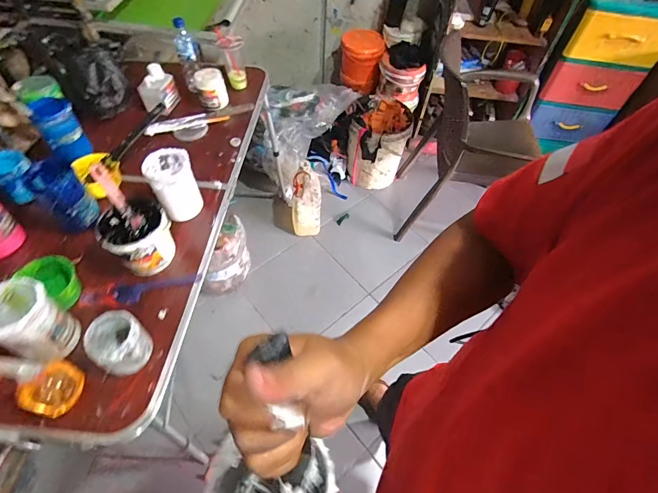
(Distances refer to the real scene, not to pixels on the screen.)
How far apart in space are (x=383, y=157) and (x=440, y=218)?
0.388m

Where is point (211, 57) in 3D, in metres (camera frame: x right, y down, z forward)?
(-0.410, -0.665, 1.284)

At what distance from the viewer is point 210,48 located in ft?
4.125

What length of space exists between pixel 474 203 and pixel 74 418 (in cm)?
153.8

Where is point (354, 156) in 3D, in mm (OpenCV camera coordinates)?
(125, -452, 1830)

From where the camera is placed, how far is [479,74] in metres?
1.523

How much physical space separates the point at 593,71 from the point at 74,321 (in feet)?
6.503

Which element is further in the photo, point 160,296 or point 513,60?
point 513,60

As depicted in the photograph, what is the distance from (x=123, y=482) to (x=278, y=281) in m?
0.818

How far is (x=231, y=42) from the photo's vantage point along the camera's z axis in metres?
1.134

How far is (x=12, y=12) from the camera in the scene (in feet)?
3.943

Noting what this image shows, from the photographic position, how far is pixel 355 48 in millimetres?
1786

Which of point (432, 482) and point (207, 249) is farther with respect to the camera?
point (207, 249)

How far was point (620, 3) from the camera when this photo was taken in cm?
129.3

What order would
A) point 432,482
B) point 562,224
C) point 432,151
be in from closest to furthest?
point 562,224, point 432,482, point 432,151

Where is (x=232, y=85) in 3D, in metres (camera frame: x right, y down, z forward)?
(-0.319, -0.540, 1.223)

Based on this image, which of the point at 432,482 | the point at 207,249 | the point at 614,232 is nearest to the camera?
the point at 614,232

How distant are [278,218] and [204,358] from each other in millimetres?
687

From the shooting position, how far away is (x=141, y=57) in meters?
1.845

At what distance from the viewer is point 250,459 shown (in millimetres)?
220

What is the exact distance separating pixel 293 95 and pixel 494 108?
106.3 cm

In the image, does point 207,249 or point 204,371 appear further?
point 204,371

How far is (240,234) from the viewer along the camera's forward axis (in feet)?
4.495
